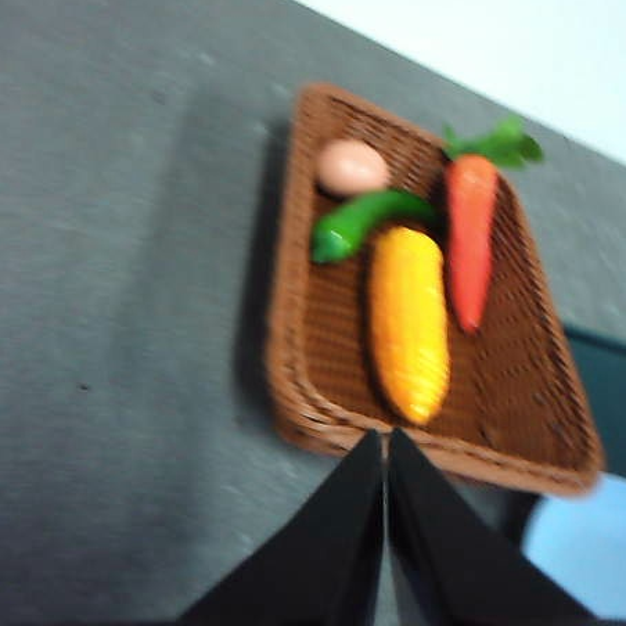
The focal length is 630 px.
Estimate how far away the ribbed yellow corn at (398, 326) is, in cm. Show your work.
True size ≈ 4.5 cm
Edges: (370, 328), (446, 324)
Size in pixels = √((446 - 370)² + (328 - 324)²) = 76 px
Distance from the camera = focal length · true size / size in pixels = 630 · 4.5 / 76 = 37.3 cm
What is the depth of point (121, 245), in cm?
35.7
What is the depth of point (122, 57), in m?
0.469
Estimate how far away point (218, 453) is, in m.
0.306
